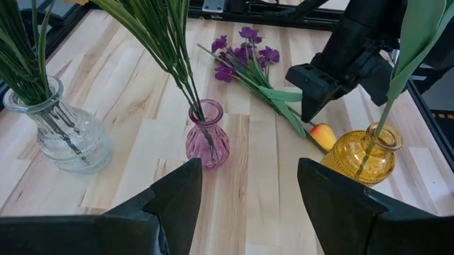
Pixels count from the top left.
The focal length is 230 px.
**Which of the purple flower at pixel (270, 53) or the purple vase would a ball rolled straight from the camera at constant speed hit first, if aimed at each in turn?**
The purple vase

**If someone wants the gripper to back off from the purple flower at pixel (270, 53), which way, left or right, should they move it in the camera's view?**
Left

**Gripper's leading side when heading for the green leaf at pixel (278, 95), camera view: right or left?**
Right

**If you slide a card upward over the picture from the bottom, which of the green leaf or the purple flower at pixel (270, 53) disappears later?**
The purple flower

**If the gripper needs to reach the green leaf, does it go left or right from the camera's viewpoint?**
Right

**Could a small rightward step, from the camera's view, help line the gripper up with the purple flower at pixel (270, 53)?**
Yes

